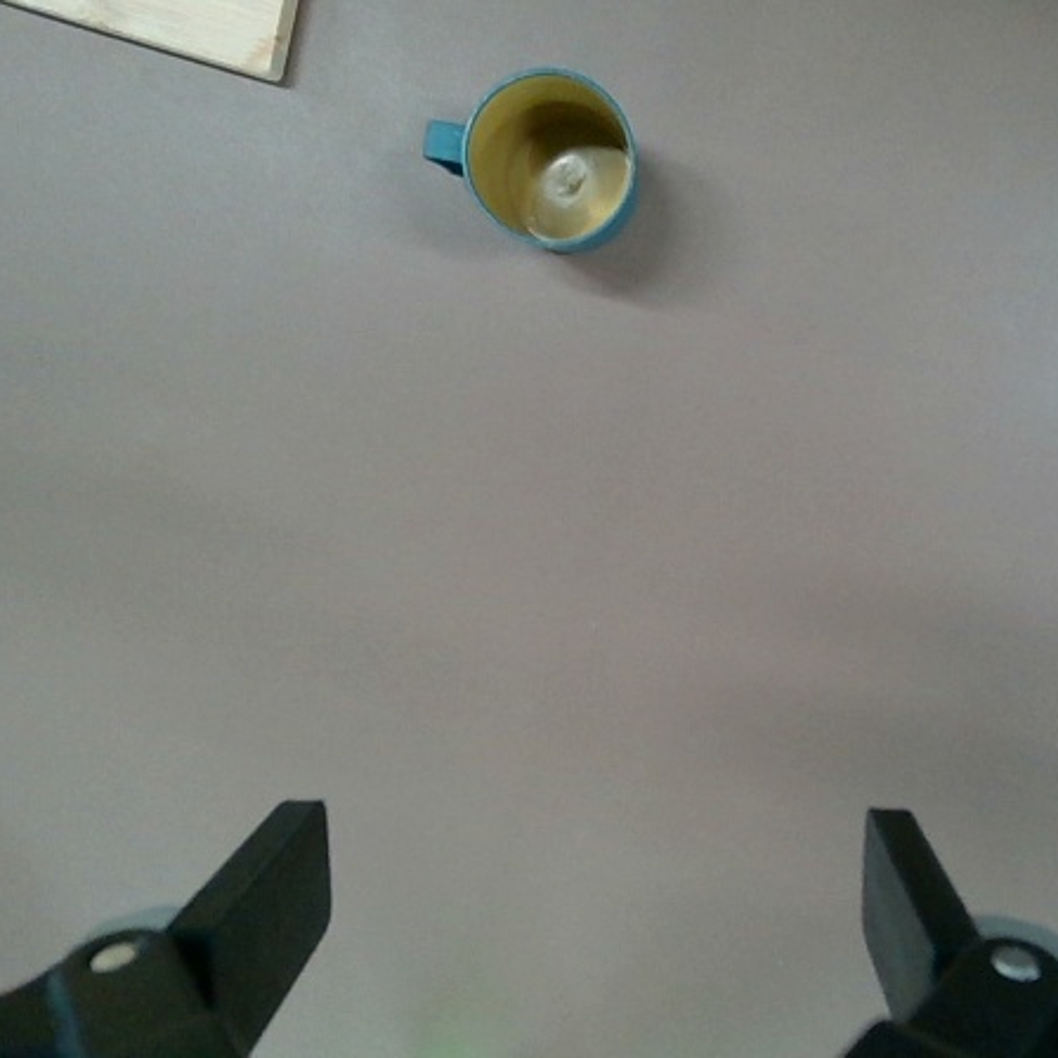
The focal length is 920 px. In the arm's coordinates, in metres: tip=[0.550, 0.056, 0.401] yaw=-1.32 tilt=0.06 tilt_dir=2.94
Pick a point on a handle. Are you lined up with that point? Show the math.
Handle: pixel (447, 138)
Spot straight below the gripper: (657, 481)
Offset right in the picture ≈ -0.099 m
Offset up in the picture ≈ 0.184 m
Picture right, in the arm's axes = (cos(yaw), sin(yaw)) = (cos(-1.32), sin(-1.32)) = (0.248, -0.969)
Picture up, in the arm's axes = (-sin(yaw), cos(yaw)) = (0.969, 0.248)
Move = offset right × picture right + offset up × picture up = -0.099 × (0.248, -0.969) + 0.184 × (0.969, 0.248) = (0.154, 0.142) m
Target = tip + move = (0.550, 0.056) + (0.154, 0.142) = (0.704, 0.198) m
Distance to move = √(0.154² + 0.142²) = 0.209 m
Lined up (within 0.02 m)? 0.209 ≥ 0.02, so no
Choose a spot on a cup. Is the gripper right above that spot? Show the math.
Cup: pixel (546, 149)
Spot straight below the gripper: (657, 481)
Offset right in the picture ≈ -0.061 m
Offset up in the picture ≈ 0.193 m
Picture right, in the arm's axes = (cos(yaw), sin(yaw)) = (cos(-1.32), sin(-1.32)) = (0.248, -0.969)
Picture up, in the arm's axes = (-sin(yaw), cos(yaw)) = (0.969, 0.248)
Move = offset right × picture right + offset up × picture up = -0.061 × (0.248, -0.969) + 0.193 × (0.969, 0.248) = (0.172, 0.107) m
Target = tip + move = (0.550, 0.056) + (0.172, 0.107) = (0.722, 0.163) m
Distance to move = √(0.172² + 0.107²) = 0.203 m
Lined up (within 0.02 m)? 0.203 ≥ 0.02, so no
